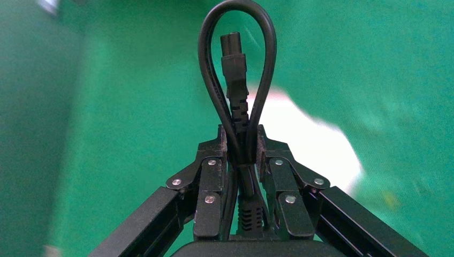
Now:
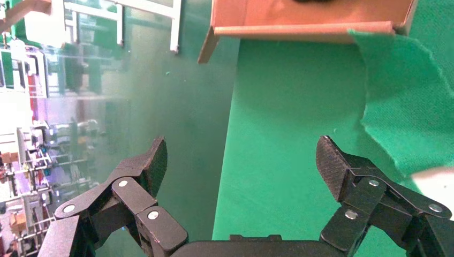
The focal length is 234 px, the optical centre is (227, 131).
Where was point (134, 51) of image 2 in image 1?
out of view
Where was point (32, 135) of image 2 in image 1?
out of view
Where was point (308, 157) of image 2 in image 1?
[176, 117]
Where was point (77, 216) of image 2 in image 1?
on the gripper
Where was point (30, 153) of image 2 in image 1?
out of view
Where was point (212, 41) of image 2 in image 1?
out of view
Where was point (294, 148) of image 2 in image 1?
[165, 109]
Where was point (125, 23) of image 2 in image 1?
out of view
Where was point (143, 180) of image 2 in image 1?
on the gripper
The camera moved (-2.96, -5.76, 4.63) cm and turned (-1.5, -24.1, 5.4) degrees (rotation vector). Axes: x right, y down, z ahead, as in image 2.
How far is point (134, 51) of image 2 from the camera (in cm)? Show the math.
Match in image 1: out of view, so can't triangulate
Estimated depth ~ 190.8 cm
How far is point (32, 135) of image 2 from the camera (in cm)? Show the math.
Match in image 1: out of view, so can't triangulate
Estimated depth ~ 367.4 cm
